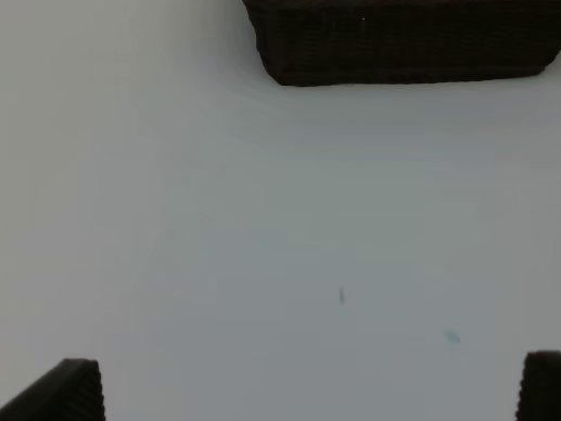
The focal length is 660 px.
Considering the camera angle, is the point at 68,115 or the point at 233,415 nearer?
the point at 233,415

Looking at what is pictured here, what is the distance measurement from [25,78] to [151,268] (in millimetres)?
208

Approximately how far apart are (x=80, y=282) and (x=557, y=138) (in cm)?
35.8

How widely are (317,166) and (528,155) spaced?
0.158 metres

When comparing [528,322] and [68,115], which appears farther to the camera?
[68,115]

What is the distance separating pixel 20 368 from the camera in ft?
1.226

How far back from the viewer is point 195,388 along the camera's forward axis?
0.369 metres

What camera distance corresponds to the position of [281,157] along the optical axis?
479 mm

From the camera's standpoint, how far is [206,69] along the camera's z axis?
0.535 meters

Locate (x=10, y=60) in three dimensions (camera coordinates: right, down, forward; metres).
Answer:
(-0.214, -0.119, 0.531)

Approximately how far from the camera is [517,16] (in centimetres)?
44.2

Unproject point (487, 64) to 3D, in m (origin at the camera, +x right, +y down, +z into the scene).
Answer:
(0.157, -0.110, 0.498)

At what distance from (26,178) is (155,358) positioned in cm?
16.7

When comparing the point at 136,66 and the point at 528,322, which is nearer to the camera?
the point at 528,322

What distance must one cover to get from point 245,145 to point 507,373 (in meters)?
0.236

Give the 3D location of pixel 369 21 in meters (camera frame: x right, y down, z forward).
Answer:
(0.060, -0.127, 0.444)

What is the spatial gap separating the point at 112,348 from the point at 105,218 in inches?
3.77

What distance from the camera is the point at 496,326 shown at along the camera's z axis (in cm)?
39.9

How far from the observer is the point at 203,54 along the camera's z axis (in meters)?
0.546

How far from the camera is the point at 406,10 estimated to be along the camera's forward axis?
433 mm

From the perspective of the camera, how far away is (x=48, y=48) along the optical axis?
0.543m
